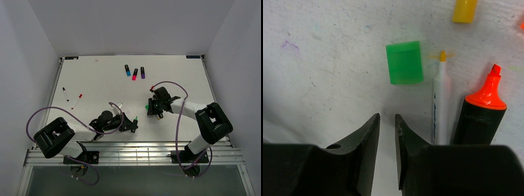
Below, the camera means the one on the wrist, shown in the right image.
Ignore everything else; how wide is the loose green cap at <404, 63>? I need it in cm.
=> ~2.6 centimeters
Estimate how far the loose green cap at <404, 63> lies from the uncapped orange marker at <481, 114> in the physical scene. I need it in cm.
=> ~6.6 centimeters
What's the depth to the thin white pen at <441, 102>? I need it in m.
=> ~0.128 meters
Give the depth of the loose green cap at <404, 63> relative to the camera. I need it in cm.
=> ~12.2 centimeters
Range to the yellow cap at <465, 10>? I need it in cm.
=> ~9.7 centimeters
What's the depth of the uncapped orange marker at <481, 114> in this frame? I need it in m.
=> ~0.110 meters
